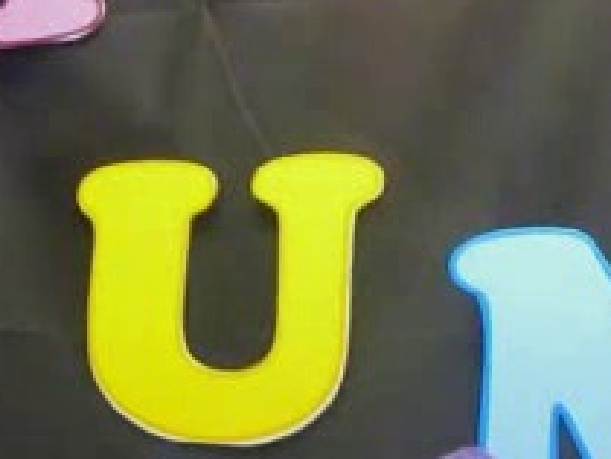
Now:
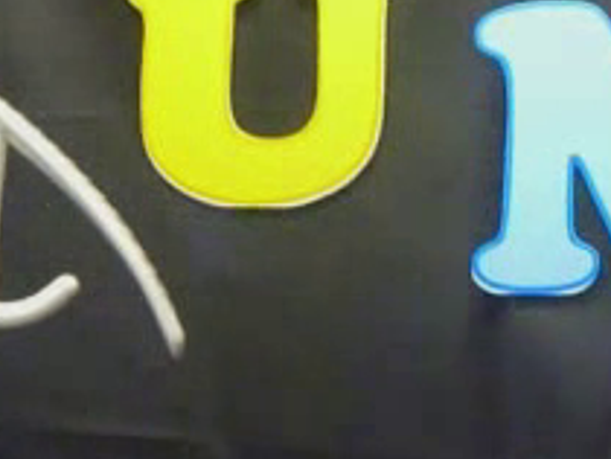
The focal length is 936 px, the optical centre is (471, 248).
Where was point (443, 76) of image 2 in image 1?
[415, 310]
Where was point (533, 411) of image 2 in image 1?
out of view
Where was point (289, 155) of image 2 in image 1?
[246, 389]
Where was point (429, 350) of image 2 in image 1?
out of view
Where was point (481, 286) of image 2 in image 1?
out of view
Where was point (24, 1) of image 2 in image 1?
out of view
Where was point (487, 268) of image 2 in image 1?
out of view
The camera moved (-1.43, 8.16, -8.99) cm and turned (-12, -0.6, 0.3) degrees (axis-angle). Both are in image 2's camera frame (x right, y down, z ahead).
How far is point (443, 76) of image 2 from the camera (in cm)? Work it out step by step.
In image 1: (415, 310)
Lens distortion: too large to triangulate
Estimated depth ≈ 96.7 cm
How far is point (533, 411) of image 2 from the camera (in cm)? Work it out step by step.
In image 1: out of view, so can't triangulate
Estimated depth ≈ 91.7 cm
